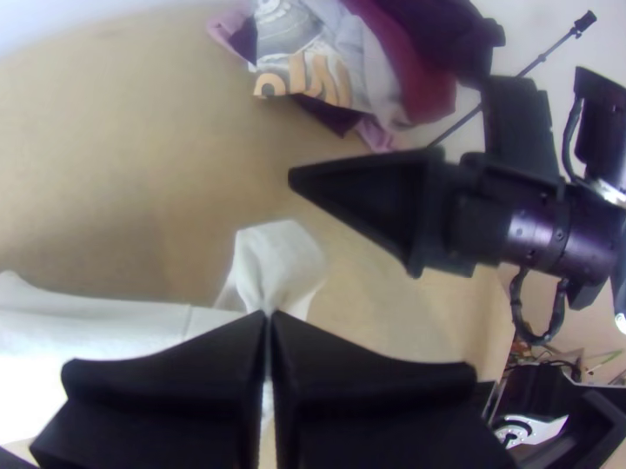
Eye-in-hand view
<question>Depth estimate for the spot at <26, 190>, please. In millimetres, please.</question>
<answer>153 mm.</answer>
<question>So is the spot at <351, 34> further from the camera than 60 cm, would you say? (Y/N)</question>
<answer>N</answer>
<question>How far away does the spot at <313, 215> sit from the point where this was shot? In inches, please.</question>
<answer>11.3 in.</answer>
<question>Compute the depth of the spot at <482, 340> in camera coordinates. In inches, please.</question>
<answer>The depth is 14.5 in.</answer>
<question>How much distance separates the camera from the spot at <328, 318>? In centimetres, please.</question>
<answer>25.3 cm, roughly.</answer>
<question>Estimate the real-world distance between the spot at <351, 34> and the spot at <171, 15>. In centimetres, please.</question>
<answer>Straight line: 26.2 cm.</answer>
